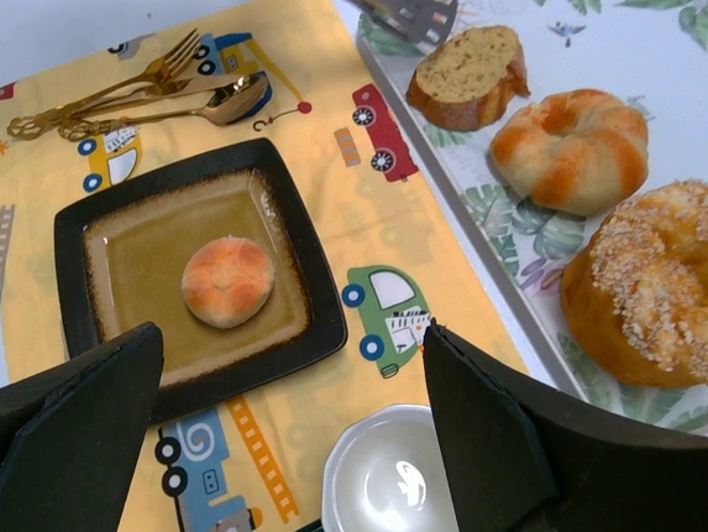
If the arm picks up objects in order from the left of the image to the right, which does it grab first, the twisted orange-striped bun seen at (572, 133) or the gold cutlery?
The gold cutlery
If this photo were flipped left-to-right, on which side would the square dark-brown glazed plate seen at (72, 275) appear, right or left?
Right
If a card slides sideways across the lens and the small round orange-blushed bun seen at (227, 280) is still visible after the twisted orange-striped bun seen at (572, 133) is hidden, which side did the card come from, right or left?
Right
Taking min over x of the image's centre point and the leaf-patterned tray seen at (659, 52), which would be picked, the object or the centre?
The centre
